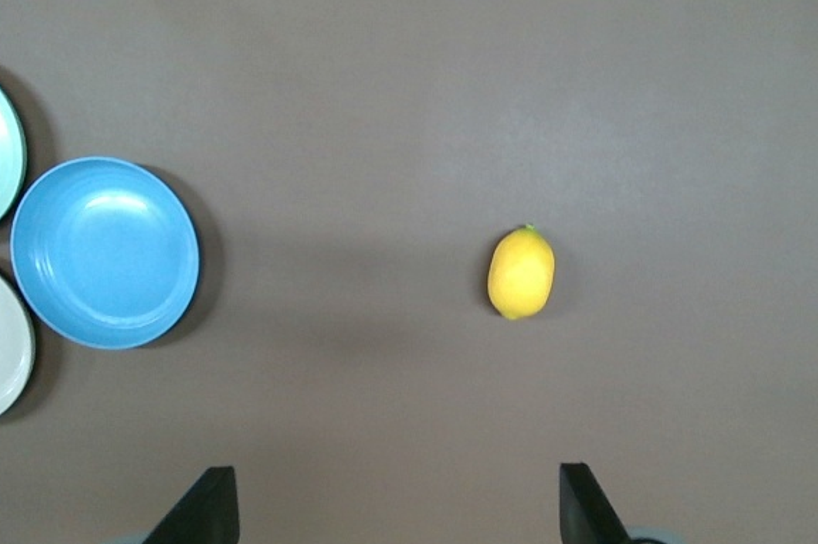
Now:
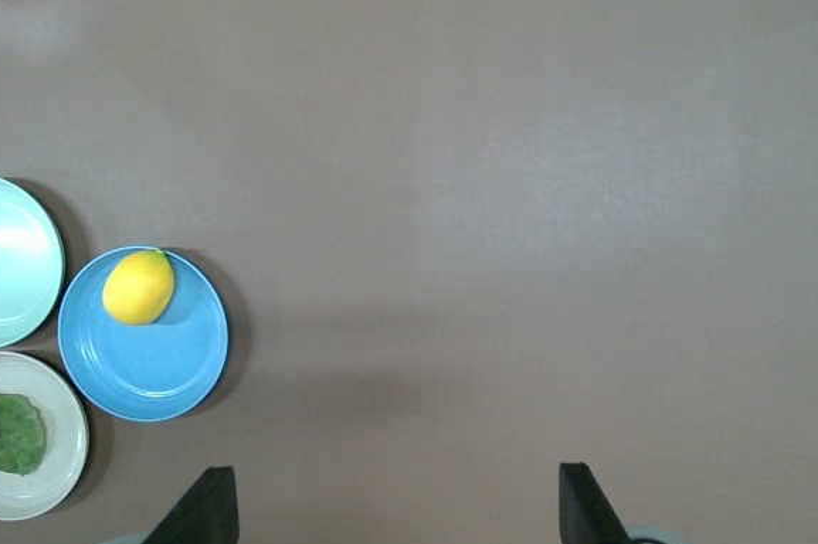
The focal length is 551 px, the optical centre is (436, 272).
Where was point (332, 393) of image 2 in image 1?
[302, 346]
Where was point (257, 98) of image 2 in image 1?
[264, 14]
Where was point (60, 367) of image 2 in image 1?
[9, 275]
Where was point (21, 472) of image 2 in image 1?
out of view
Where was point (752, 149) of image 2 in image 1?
[783, 162]
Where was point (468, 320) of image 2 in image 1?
[456, 294]
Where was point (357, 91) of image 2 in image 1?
[376, 26]
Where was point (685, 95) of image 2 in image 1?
[726, 92]
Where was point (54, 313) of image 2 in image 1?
[9, 217]
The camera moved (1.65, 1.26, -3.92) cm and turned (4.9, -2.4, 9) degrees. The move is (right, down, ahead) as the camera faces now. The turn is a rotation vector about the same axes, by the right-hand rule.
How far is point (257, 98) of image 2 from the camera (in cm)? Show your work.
In image 1: (264, 14)
Lens distortion: small
Corrected for the turn = (264, 14) rotated by (-4.9, 2.4, -9) degrees = (261, 99)
Disparity in x = 261 − 257 = 4 px, too small to triangulate
Depth ≈ 61.7 cm
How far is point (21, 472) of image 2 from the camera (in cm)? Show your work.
In image 1: out of view, so can't triangulate
Depth ≈ 64.4 cm
